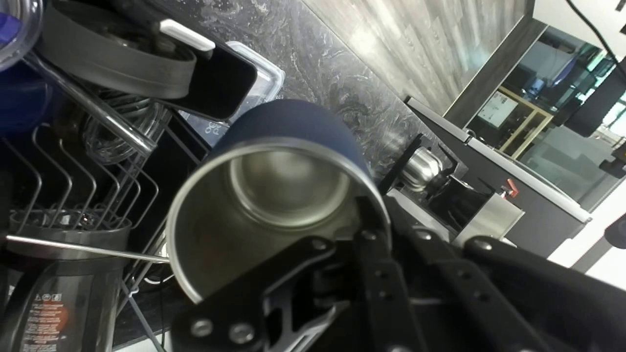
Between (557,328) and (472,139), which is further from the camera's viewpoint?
(472,139)

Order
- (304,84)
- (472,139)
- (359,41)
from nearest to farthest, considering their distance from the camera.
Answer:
(304,84) → (359,41) → (472,139)

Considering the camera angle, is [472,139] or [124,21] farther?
[472,139]

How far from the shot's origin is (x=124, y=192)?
1.313ft

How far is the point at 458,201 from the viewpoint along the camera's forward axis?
58.06 inches

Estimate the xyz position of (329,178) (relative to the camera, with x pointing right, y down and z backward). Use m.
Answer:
(0.010, 0.001, -0.218)

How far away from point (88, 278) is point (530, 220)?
11.080 ft

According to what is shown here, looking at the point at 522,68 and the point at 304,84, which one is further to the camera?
the point at 522,68

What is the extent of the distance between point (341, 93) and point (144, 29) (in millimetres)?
613

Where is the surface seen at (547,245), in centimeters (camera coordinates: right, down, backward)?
(196.2, 56.8, -301.0)

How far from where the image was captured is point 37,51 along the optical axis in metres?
0.180

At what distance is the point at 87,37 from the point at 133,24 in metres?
0.034

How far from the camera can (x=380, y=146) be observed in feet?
3.862

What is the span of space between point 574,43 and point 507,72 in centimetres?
72.4

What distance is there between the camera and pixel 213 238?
0.183 metres

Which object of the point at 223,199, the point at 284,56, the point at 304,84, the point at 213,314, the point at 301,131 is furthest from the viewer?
the point at 304,84

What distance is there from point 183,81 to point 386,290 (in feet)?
0.572

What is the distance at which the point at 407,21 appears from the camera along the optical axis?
2432mm

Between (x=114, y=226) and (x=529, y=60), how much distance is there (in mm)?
5158

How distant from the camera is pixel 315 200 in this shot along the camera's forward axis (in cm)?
22.1

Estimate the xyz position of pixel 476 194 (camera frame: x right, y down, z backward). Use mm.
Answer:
(633, 65, -1389)

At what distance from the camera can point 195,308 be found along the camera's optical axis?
9.0cm

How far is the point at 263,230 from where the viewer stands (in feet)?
0.692
